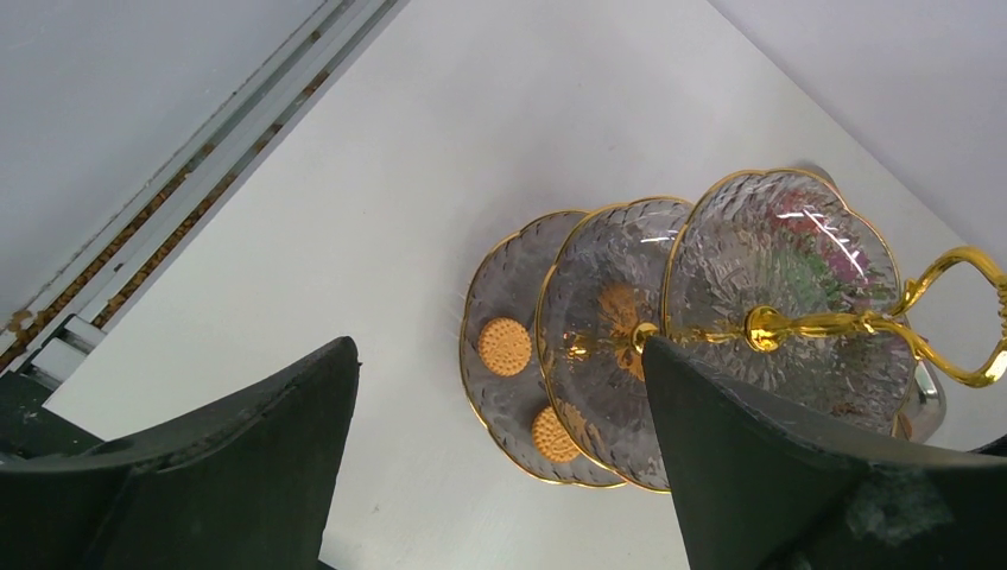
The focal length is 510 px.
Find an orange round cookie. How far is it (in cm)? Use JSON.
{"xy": [505, 341], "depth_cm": 43.8}
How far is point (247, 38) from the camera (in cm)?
42.8
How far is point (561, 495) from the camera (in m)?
0.447
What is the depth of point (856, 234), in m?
0.262
